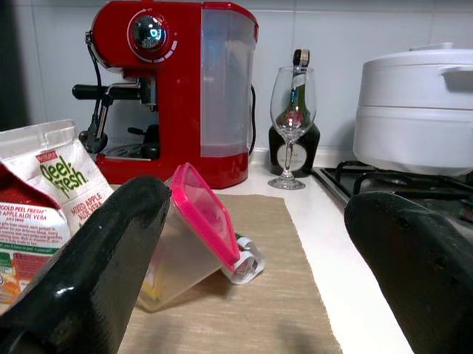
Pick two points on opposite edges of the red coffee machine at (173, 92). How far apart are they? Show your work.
Real size: about 30.6 cm
Endpoints: (73, 88), (249, 96)
Size in pixels = sqrt((249 - 73)^2 + (96 - 88)^2) = 176 px
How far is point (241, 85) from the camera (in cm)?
47.6
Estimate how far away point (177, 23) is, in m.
0.418
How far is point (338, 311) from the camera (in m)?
0.196
